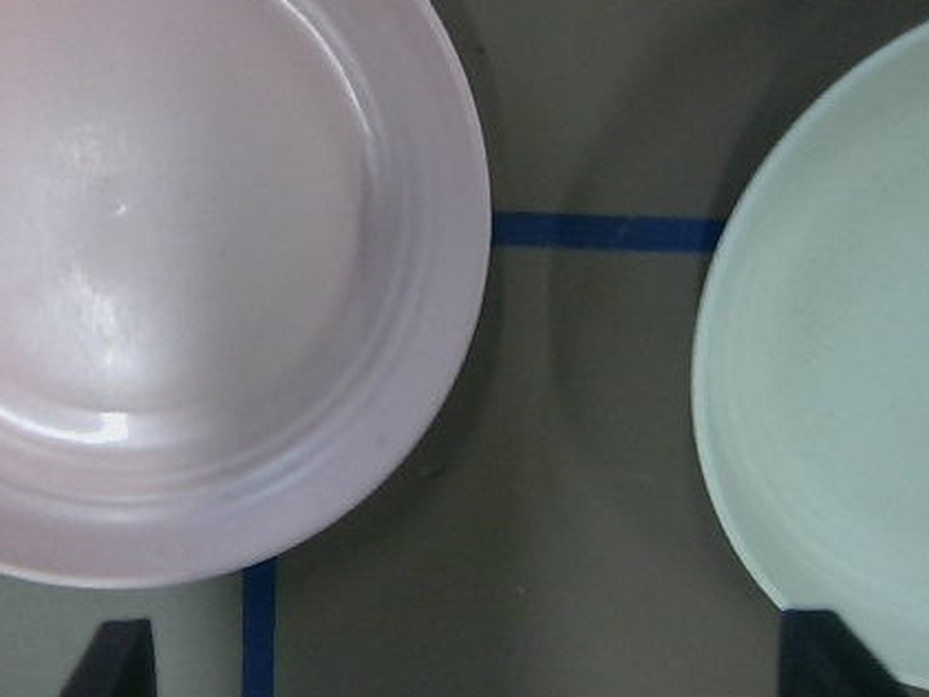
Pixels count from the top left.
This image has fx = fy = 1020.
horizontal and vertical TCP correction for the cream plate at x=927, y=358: right by 0.15 m, then up by 0.02 m
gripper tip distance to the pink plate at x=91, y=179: 0.17 m
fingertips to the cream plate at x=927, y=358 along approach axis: 0.14 m
